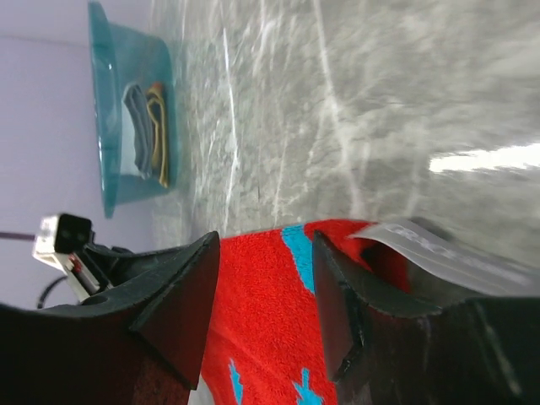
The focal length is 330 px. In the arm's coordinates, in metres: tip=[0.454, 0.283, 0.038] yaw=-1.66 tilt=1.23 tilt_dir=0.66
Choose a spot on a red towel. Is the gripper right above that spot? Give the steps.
Red towel: at (263, 354)
Where the gripper would land: (304, 237)
Gap right in the image ≈ -0.046 m
Gap up in the image ≈ -0.084 m
Image right, in the arm's axes = (cos(yaw), sin(yaw)) = (cos(-1.66), sin(-1.66)) = (-0.089, -0.996)
Image up, in the arm's axes = (-sin(yaw), cos(yaw)) = (0.996, -0.089)
Move = gap right × image right + gap up × image up = -0.046 × (-0.089, -0.996) + (-0.084) × (0.996, -0.089) = (-0.080, 0.053) m
Target = tip + move = (0.454, 0.283) + (-0.080, 0.053) = (0.374, 0.336) m
Distance to move = √((-0.080)² + 0.053²) = 0.096 m
Lined up (within 0.02 m)? 0.096 ≥ 0.02, so no
